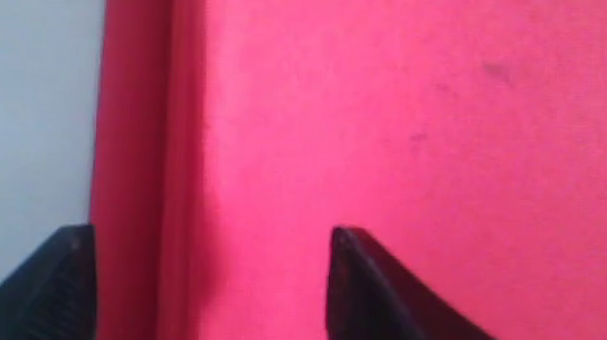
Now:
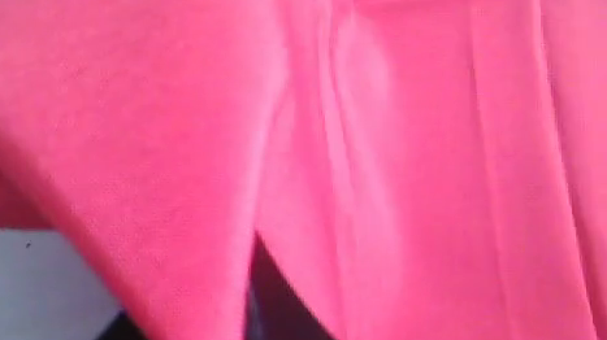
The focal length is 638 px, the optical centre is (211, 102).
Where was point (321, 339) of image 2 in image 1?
on the gripper
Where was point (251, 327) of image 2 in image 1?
on the gripper
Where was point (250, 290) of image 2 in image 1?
on the gripper
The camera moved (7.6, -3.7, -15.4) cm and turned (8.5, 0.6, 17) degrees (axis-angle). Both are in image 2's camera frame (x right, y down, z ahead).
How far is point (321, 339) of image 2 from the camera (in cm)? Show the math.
Match in image 1: it moves with the camera, so can't triangulate
Estimated depth: about 7.9 cm
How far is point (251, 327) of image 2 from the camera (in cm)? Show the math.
Match in image 1: it moves with the camera, so can't triangulate
Estimated depth: about 8.2 cm
